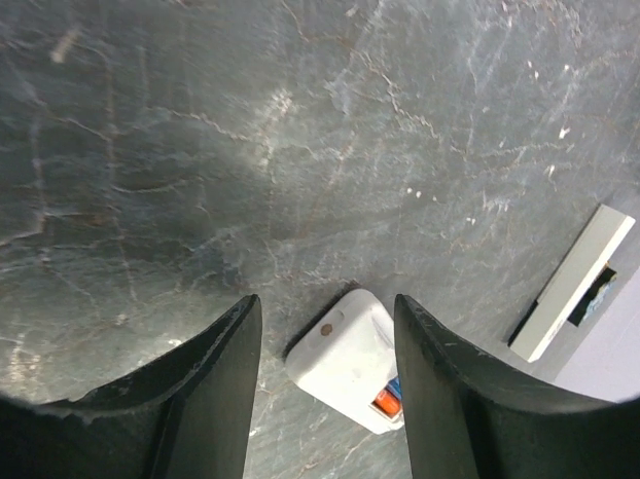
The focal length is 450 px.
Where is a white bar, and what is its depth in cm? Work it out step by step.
Location: (605, 231)
Edges: (518, 355), (619, 212)
Size in the image = √((619 − 518)² + (355 − 212)²) = 175 px
Real size ≈ 15.0 cm
Depth = focal length × real size / size in the image = 450 × 15.0 / 175 = 38.6 cm
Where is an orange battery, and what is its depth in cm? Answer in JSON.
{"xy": [387, 401], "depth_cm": 24.0}
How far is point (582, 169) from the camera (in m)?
0.30
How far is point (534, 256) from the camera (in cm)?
33.3
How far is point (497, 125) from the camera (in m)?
0.20
